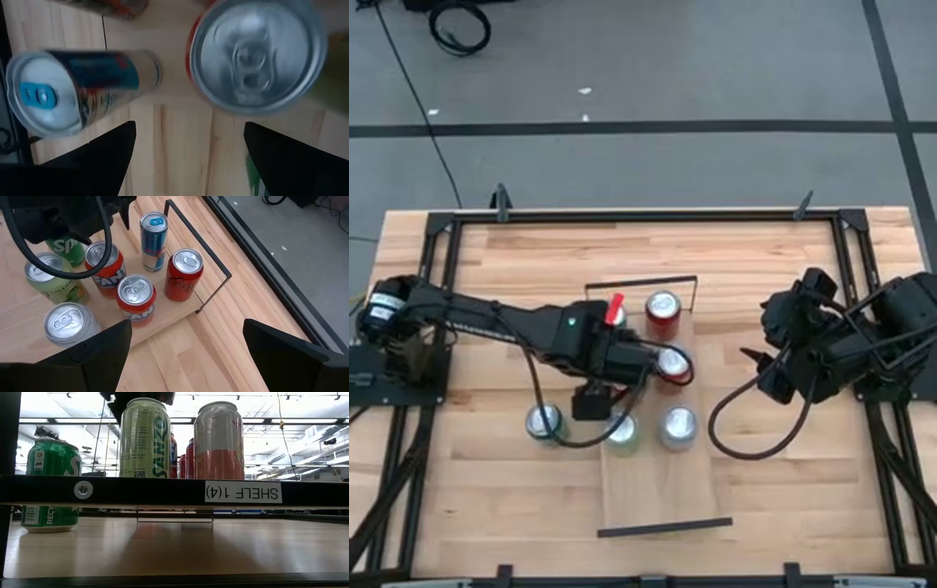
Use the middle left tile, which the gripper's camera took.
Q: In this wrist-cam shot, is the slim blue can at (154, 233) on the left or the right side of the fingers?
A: left
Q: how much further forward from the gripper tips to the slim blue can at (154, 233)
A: 24 cm
